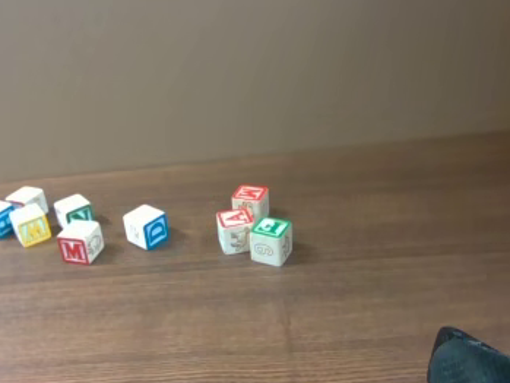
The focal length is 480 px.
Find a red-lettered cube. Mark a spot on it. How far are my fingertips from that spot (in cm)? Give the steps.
Where the fingertips would meet: pixel (200, 350), depth ~ 9.5 cm
Red-lettered cube: pixel (233, 220), depth ~ 44.4 cm
Forward = object depth - fingertip depth = 44.4 - 9.5 = 34.9 cm
Right of the fingertips ~ 3.0 cm
Down from the fingertips ~ 0.6 cm
Total distance = sqrt(forward**2 + right**2 + down**2) = sqrt(34.9**2 + 3.0**2 + 0.6**2) = 35.0 cm
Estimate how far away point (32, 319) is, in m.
0.389
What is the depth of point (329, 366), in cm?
31.7
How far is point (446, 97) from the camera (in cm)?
62.0
